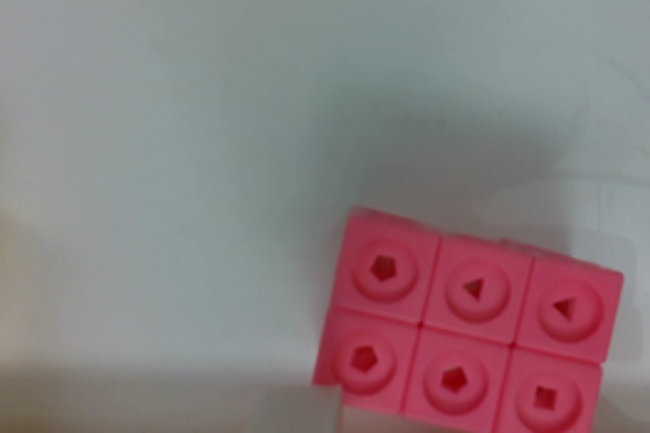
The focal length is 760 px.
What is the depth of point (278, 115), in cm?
19.1
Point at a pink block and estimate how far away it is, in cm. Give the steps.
Position in the image: (549, 397)
Edge pixels: (505, 393), (594, 411)
Span in the image = √((594 - 505)² + (411 - 393)²) = 91 px
Actual span ≈ 1.9 cm
Distance = focal length · actual span / span in the image = 760 · 1.9 / 91 = 15.9 cm
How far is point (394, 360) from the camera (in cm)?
15.8
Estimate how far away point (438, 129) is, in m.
0.19
